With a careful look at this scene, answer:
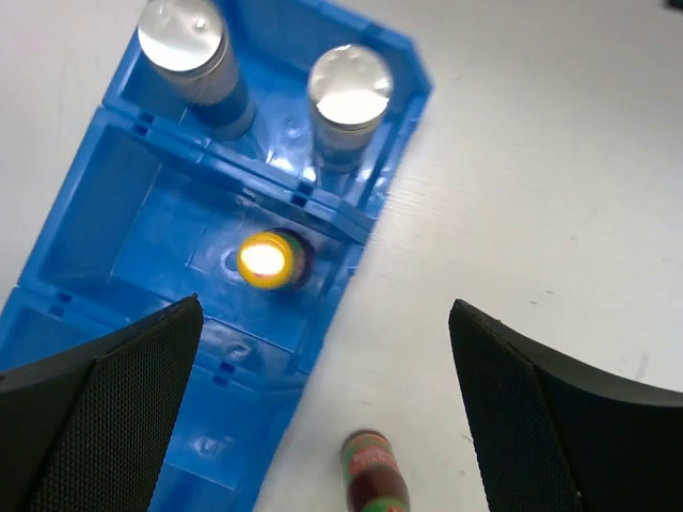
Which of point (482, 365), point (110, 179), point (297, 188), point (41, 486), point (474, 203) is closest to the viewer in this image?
point (41, 486)

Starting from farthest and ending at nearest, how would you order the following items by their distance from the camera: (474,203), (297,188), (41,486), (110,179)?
(474,203)
(110,179)
(297,188)
(41,486)

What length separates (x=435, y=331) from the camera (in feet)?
1.461

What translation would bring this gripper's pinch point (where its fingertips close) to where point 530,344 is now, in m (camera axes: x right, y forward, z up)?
(0.052, -0.049, -0.003)

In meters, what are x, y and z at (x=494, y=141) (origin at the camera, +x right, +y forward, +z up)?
(0.166, 0.453, 0.132)

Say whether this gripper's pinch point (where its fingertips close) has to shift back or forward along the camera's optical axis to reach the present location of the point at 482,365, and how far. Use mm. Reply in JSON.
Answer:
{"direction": "back", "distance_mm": 35}

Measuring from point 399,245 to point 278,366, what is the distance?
178mm

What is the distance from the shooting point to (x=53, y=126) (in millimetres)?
425

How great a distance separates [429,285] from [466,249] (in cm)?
5.6

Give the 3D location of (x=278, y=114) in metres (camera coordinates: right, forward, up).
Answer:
(-0.067, 0.438, 0.155)

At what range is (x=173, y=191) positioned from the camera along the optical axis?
43.0cm

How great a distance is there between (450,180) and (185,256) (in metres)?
0.291

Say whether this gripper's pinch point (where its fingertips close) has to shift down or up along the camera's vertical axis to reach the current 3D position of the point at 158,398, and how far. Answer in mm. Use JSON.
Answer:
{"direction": "down", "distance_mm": 21}

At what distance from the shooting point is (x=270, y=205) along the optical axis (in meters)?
0.383

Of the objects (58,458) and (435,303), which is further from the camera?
(435,303)

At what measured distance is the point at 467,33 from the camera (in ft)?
1.488

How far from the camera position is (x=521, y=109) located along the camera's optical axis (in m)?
0.455

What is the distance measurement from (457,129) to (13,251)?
0.479 m

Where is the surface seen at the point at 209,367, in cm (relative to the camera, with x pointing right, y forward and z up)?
(-10.2, 32.2, -8.1)

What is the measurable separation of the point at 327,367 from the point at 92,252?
25.0 centimetres

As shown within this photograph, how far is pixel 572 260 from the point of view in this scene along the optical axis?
45.5 cm

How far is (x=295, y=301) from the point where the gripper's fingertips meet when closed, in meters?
0.290

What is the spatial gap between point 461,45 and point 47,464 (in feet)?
1.647

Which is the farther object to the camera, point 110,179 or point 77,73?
point 77,73

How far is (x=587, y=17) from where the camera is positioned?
462 mm

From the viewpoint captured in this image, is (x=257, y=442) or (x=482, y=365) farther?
(x=257, y=442)

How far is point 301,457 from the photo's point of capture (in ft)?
1.426
